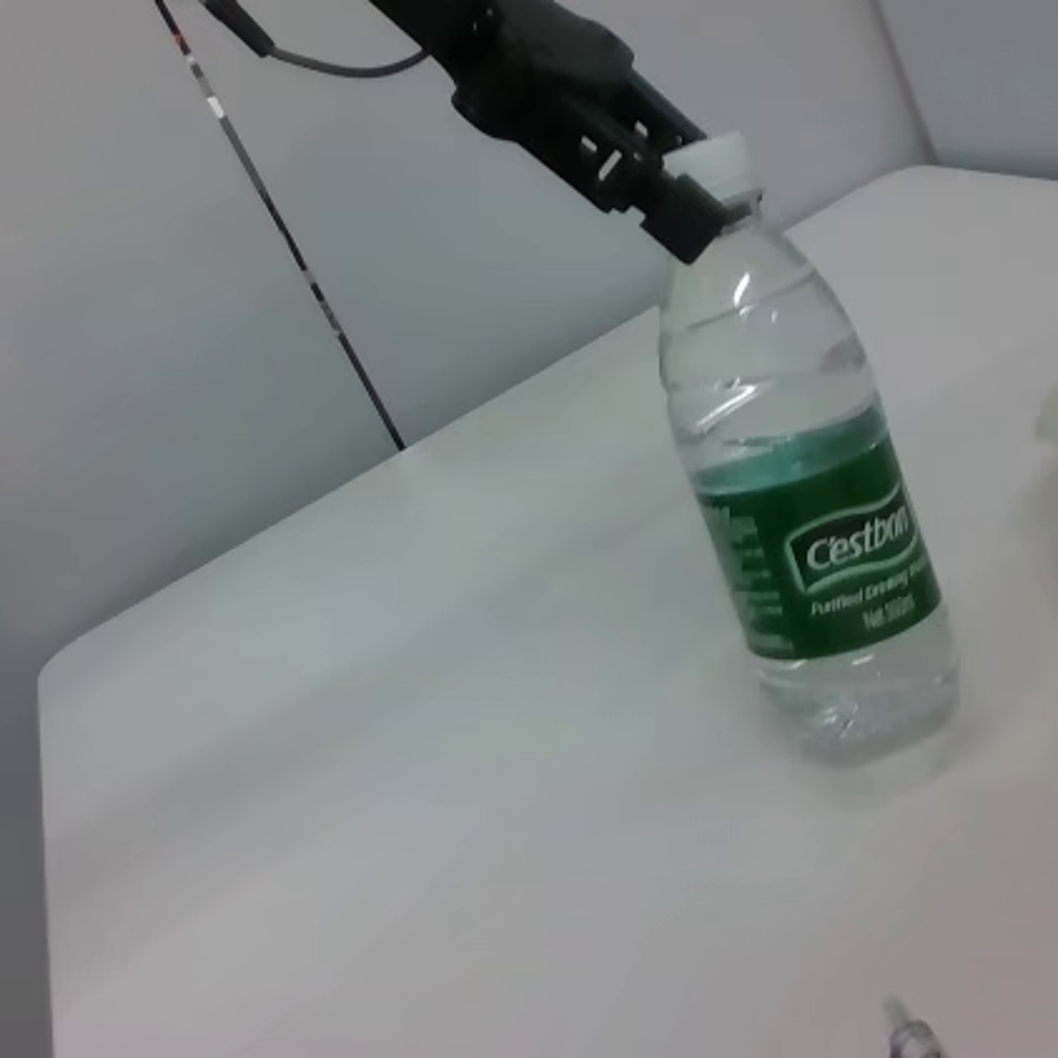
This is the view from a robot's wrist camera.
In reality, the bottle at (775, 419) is 5.8 cm wide.
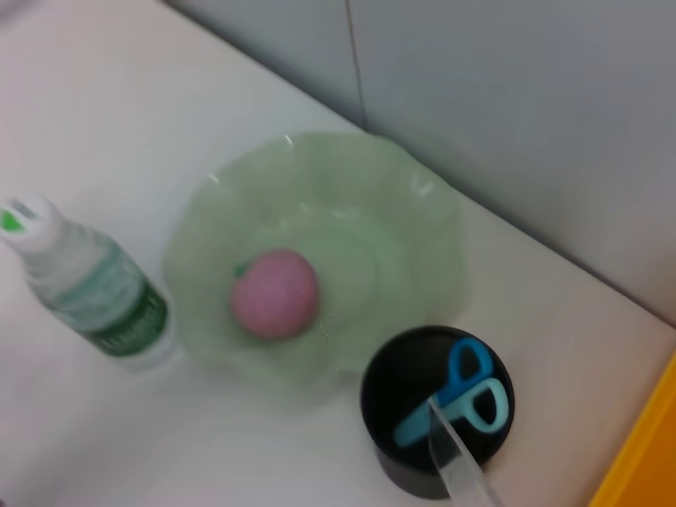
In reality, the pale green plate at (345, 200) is 21.2 cm wide.
